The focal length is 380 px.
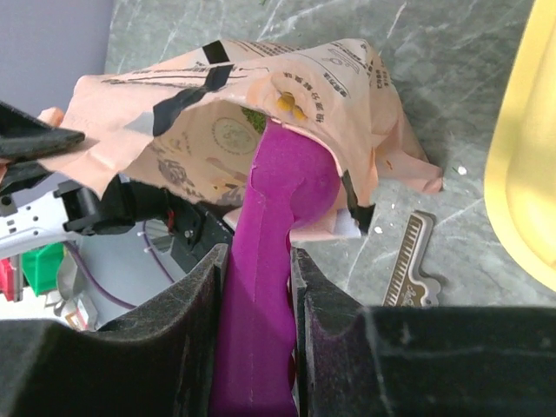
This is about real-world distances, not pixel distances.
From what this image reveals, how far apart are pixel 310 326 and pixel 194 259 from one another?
1.688ft

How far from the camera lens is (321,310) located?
8.1 cm

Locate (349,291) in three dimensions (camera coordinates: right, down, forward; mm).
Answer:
(76, 88, 399)

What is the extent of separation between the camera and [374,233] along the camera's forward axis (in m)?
0.37

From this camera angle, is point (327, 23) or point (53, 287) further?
point (53, 287)

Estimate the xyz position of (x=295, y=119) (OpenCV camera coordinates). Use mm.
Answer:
(9, -47, 199)

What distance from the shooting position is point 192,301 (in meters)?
0.09

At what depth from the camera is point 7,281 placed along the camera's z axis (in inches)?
50.48

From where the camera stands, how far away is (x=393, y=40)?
32.8 centimetres

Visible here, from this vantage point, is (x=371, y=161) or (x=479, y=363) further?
(x=371, y=161)

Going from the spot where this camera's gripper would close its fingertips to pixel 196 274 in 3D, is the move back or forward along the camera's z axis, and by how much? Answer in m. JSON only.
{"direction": "back", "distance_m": 0.039}

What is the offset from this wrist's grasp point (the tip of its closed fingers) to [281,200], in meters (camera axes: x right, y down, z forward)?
(0.008, -0.022, 0.016)

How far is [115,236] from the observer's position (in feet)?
2.49

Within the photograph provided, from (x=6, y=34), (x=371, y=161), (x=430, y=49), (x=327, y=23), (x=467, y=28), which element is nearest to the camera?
(x=371, y=161)

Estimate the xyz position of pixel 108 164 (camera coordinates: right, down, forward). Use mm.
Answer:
(-81, -21, 178)

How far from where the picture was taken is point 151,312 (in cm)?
8.1

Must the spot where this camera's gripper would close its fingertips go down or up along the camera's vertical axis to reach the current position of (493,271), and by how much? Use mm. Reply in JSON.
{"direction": "down", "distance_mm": 33}

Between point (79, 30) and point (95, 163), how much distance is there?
590 mm

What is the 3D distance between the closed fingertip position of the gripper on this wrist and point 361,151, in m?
0.10

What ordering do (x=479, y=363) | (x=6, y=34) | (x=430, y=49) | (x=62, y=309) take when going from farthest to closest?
(x=62, y=309), (x=6, y=34), (x=430, y=49), (x=479, y=363)

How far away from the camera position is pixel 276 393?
0.09 metres

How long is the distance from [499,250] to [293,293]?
10.09 inches

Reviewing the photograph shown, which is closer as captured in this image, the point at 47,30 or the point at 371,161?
the point at 371,161

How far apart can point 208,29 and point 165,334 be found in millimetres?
498

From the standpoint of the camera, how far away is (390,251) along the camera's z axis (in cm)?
36.1

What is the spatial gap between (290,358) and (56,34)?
715mm

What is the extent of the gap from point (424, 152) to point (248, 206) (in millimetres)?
210
